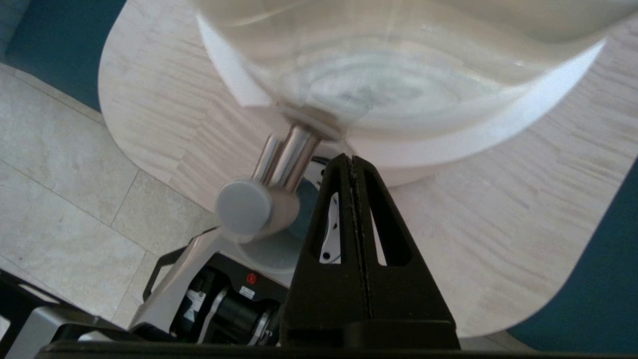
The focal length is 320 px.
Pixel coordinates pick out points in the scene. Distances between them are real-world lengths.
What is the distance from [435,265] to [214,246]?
75.3 cm

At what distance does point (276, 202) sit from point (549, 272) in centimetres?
36.5

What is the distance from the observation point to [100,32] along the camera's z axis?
772 millimetres

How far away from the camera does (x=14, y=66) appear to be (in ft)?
2.691

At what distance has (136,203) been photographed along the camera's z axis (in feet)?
4.372

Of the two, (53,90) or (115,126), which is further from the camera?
(53,90)

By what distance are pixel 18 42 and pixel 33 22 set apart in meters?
0.063

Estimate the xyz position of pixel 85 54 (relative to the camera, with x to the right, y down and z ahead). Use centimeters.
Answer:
(-56.2, -30.0, 77.4)

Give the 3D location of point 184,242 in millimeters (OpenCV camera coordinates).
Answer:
(-532, 250, 1279)

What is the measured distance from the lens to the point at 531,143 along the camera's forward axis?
1.197 feet

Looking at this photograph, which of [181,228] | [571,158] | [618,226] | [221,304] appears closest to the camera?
[571,158]

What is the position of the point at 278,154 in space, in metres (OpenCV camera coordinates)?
(-0.018, -0.011, 0.145)

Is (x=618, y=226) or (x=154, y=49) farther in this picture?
(x=618, y=226)

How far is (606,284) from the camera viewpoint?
612 millimetres

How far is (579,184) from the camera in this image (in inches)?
14.00

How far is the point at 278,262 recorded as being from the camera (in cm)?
26.2

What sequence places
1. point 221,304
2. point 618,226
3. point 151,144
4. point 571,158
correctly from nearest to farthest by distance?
point 571,158
point 151,144
point 618,226
point 221,304

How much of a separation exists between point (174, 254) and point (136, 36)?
2.493ft

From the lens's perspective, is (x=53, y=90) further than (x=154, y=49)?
Yes

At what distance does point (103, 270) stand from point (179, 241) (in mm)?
381

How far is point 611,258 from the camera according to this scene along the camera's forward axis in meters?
0.614

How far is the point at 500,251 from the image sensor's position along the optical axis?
0.362 m

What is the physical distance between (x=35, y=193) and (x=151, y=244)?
24.79 inches
